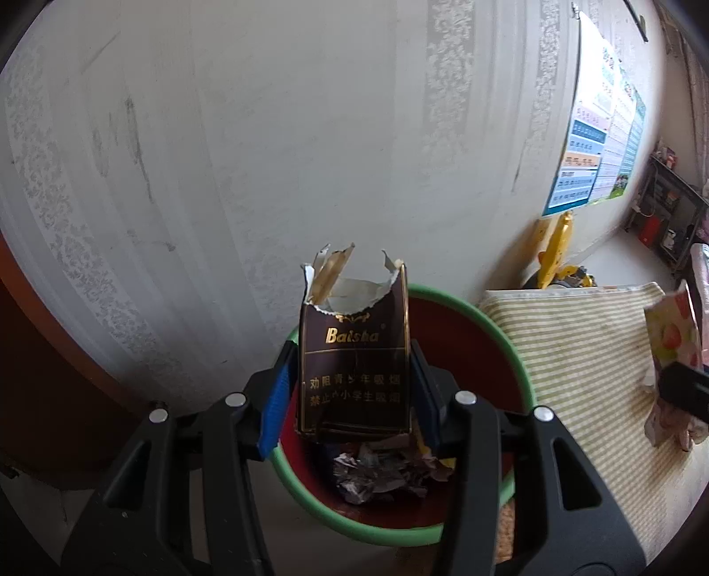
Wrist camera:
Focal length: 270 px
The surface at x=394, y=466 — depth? 29.5 cm
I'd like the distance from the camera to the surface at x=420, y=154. 33.7 cm
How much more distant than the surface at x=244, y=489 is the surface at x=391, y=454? 26.3 cm
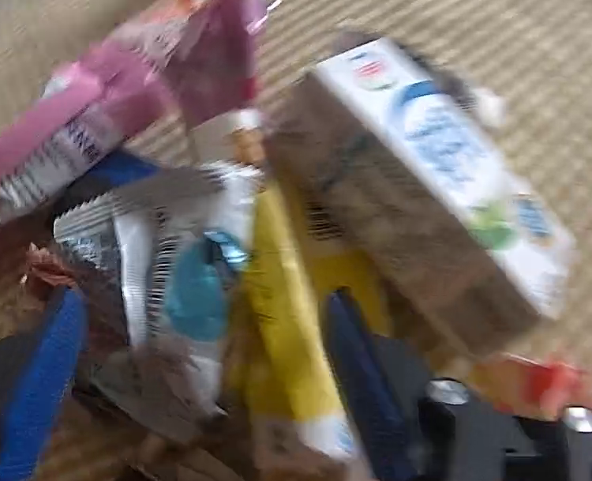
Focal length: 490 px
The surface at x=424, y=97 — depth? 15.8 cm
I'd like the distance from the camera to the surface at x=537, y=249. 15.0 cm
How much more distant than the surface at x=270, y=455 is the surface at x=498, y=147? 7.5 cm
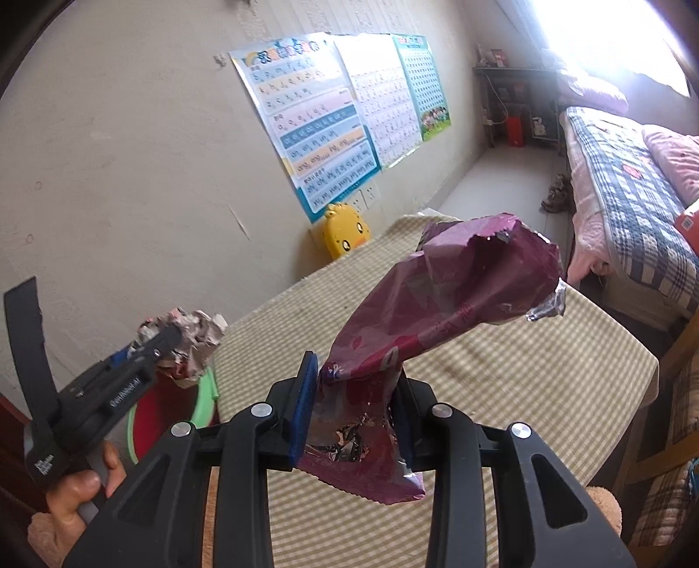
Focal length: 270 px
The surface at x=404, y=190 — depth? 111.1 cm
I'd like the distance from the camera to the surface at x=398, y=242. 50.2 cm
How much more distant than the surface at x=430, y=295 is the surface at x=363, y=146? 77.6 cm
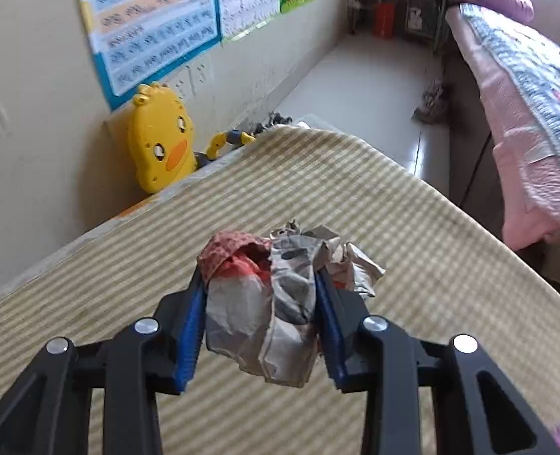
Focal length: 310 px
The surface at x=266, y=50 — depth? 95.5 cm
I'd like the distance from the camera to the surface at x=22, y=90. 30.1 cm
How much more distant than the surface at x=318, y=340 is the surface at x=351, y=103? 114.4 cm
